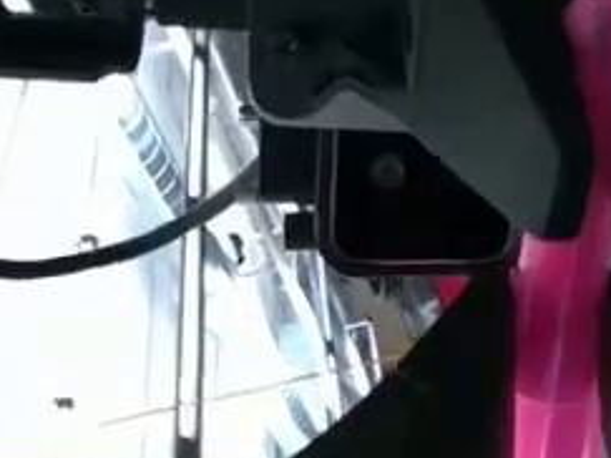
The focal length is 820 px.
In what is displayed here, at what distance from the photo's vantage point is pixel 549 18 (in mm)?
82

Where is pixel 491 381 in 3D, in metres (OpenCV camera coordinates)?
(0.017, 0.014, 0.072)

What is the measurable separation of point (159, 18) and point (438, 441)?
123 millimetres

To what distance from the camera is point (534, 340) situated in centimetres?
9.4

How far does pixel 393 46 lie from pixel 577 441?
0.209 ft

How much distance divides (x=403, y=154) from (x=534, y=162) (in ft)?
0.360

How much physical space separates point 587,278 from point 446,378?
0.086ft

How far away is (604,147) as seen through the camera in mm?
81

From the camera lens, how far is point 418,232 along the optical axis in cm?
18.7

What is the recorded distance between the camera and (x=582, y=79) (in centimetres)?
7.9

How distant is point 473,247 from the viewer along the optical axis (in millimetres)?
182

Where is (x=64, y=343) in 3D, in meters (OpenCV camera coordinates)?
(-0.935, 0.451, 3.595)

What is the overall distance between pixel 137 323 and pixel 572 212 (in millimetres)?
3795

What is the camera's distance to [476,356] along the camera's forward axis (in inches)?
3.07

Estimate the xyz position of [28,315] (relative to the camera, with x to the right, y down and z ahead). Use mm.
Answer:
(-1041, 329, 3503)

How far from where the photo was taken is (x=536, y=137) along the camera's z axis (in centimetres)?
8.0

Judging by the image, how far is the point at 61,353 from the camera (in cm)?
359.3

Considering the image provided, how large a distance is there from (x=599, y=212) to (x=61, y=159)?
394.1 cm
